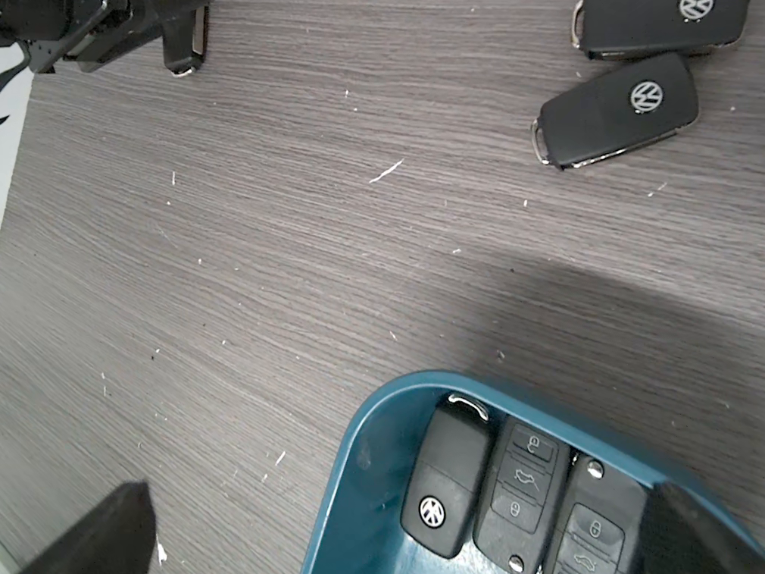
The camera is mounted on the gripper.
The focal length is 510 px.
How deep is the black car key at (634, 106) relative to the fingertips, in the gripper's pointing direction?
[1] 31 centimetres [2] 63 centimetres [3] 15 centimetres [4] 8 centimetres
[3]
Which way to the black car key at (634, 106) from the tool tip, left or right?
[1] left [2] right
[2]
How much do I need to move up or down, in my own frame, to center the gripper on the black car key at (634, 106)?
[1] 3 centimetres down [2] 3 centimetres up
[2]
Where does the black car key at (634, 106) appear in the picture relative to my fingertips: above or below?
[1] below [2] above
[2]
